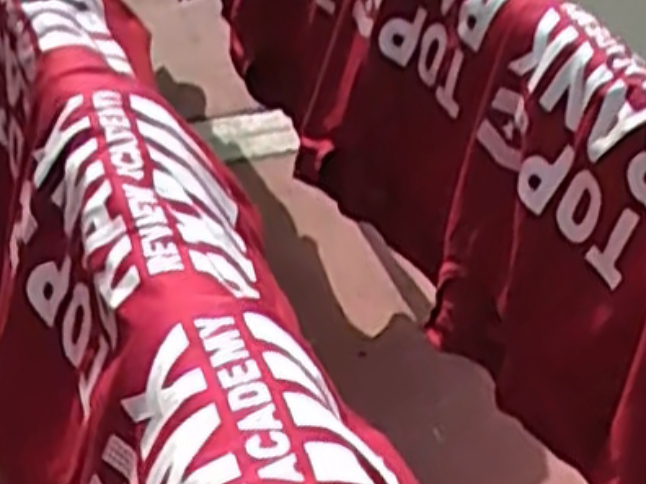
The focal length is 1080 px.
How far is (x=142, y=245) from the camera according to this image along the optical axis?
27.95 inches

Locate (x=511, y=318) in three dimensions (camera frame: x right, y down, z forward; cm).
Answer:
(17.8, 7.2, 102.7)

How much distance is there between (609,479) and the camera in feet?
3.010

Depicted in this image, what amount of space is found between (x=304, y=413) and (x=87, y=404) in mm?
223

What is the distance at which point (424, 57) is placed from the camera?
3.816ft

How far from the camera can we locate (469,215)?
1072 millimetres

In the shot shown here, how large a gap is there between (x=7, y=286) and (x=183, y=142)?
0.622 feet

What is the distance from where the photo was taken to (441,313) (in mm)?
1107

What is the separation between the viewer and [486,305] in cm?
105.4

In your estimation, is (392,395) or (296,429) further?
(392,395)

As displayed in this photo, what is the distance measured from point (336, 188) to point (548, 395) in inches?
15.82

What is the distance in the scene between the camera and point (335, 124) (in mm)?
1292

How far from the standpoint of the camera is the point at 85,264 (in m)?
0.759

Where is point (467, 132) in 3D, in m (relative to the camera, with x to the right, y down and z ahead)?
(0.144, -0.109, 1.090)

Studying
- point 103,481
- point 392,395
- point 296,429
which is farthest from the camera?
point 392,395

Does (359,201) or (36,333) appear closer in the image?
(36,333)

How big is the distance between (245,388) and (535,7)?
1.824ft

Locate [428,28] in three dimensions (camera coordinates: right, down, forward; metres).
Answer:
(0.110, -0.225, 1.146)

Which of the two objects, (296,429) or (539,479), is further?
(539,479)

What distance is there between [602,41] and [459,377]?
70.3 centimetres

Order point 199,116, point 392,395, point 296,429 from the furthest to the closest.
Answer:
point 199,116 → point 392,395 → point 296,429

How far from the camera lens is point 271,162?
2021 mm

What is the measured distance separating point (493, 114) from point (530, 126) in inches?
2.29
